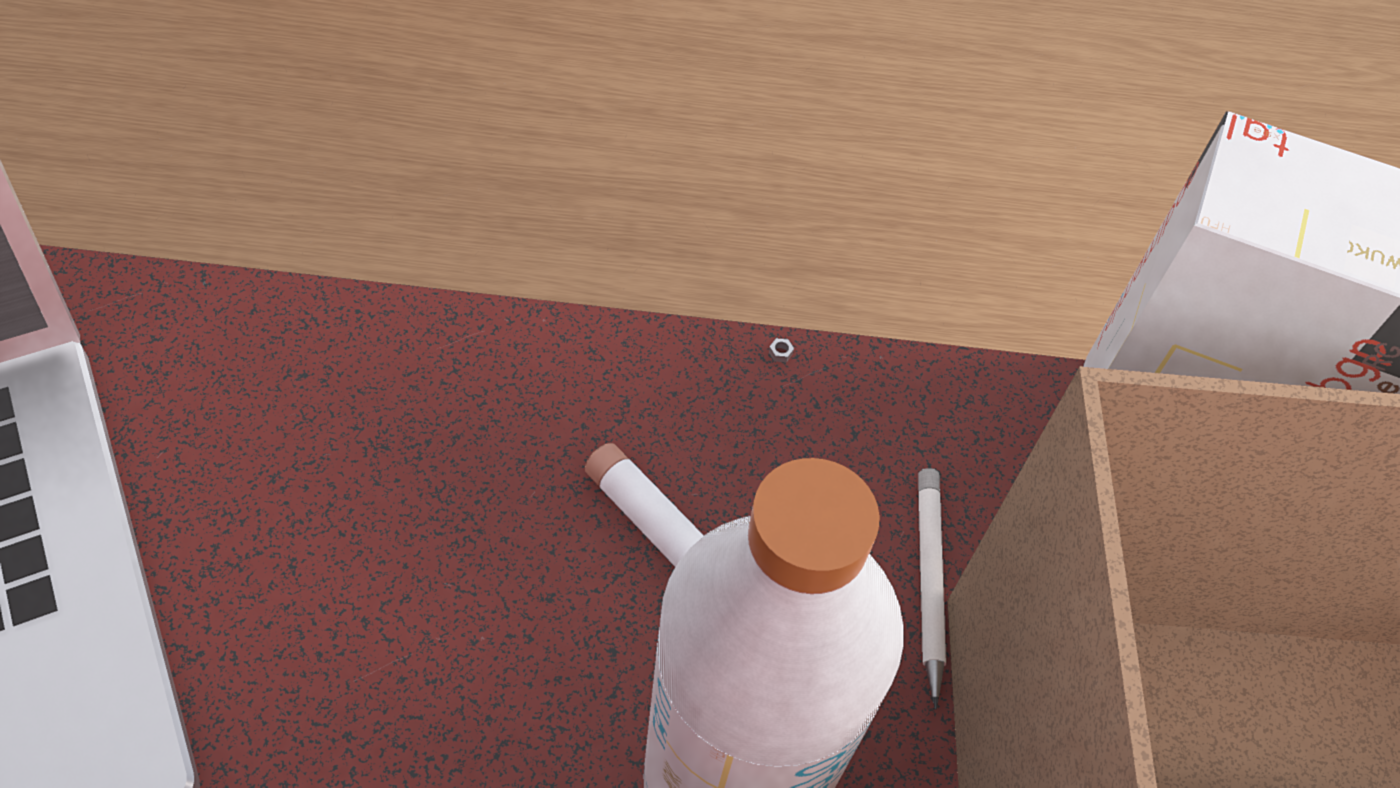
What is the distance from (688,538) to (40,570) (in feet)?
0.826

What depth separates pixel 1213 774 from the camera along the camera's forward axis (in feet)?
1.583

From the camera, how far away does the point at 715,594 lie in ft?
1.064

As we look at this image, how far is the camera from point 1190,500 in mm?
430

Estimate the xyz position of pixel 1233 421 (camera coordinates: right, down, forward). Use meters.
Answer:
(0.166, 0.009, 0.389)

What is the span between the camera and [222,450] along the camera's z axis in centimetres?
53.4

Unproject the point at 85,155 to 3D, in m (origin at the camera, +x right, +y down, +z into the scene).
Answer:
(-0.870, -0.337, 1.770)

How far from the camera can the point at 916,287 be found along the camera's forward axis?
5.719 feet

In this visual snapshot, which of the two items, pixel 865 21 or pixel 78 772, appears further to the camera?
pixel 865 21

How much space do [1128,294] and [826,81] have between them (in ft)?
4.917

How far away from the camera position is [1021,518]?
42.4 centimetres

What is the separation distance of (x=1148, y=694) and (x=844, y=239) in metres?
1.329

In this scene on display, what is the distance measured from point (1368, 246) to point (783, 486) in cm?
25.6

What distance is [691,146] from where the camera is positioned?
186.3cm

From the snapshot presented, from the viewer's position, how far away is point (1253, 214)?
0.433m

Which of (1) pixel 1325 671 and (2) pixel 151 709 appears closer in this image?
(2) pixel 151 709

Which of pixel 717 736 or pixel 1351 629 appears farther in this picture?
pixel 1351 629
